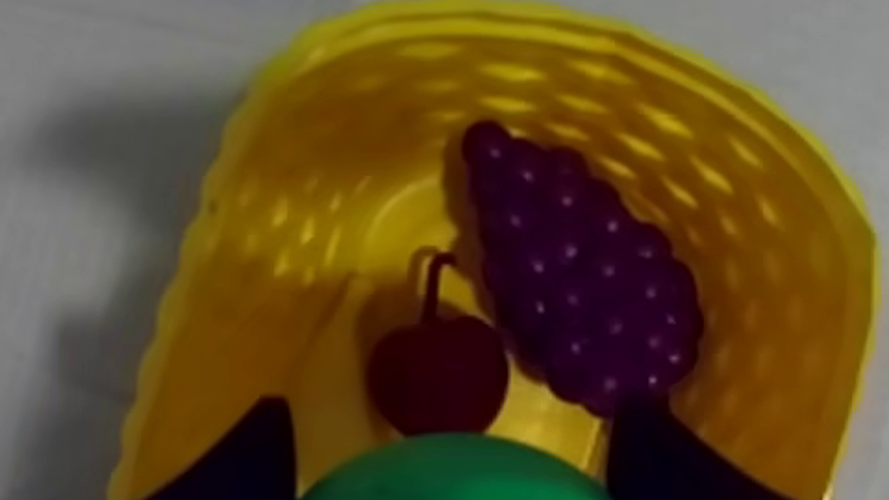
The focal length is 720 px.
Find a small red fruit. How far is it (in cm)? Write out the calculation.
Pixel: (438, 373)
Edge pixels: (401, 329), (505, 400)
Size in the image = √((505 − 401)² + (400 − 329)²) = 126 px
Actual size ≈ 4.8 cm
Distance from the camera = focal length × actual size / size in the image = 720 × 4.8 / 126 = 27.4 cm
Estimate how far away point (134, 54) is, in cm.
32.3
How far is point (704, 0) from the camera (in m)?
0.316
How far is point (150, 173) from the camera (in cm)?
31.4
